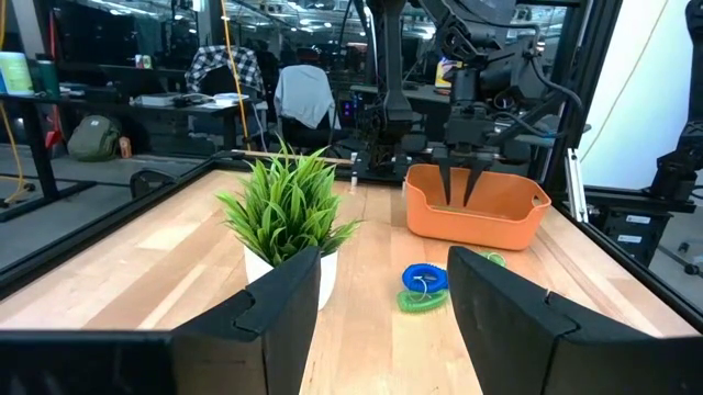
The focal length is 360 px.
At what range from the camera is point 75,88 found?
6.999 feet

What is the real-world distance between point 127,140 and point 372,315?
9.910 ft

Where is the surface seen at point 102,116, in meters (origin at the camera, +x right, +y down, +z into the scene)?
(-1.870, -0.632, 2.616)

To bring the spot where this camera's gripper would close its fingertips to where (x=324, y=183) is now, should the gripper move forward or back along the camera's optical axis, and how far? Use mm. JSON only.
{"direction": "forward", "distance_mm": 221}

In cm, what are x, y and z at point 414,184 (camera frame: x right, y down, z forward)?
(10.6, -3.0, 62.9)

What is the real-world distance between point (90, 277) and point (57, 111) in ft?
9.86

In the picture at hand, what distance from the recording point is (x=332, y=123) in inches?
61.10

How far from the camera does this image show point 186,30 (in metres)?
2.97

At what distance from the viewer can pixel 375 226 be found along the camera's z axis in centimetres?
56.4

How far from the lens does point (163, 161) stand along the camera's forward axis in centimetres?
276.7

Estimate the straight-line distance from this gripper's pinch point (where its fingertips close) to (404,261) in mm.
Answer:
371

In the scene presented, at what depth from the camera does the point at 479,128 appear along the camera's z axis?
46.9 centimetres

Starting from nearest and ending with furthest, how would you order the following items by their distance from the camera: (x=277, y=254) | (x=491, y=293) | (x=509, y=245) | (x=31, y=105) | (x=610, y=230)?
(x=491, y=293)
(x=277, y=254)
(x=509, y=245)
(x=610, y=230)
(x=31, y=105)

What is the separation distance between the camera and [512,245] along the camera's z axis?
50.5 centimetres

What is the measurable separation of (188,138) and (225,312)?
2947 mm

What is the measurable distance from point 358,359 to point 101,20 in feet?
11.58

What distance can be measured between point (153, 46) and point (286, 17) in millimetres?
1146

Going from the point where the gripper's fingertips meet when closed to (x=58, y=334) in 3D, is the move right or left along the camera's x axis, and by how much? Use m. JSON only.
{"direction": "left", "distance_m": 0.039}

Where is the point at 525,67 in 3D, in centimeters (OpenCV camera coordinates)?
(22.8, -17.9, 47.0)

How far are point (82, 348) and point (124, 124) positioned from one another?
3.27 m

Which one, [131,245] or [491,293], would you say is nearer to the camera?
[491,293]

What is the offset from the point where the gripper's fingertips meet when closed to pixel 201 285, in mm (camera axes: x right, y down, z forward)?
(-179, 74, 281)

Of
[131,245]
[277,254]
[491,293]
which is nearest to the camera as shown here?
[491,293]

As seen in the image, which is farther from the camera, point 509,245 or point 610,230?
point 610,230

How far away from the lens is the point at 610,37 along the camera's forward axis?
615 mm

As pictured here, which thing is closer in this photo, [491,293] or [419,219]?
[491,293]

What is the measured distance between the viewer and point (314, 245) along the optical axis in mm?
307
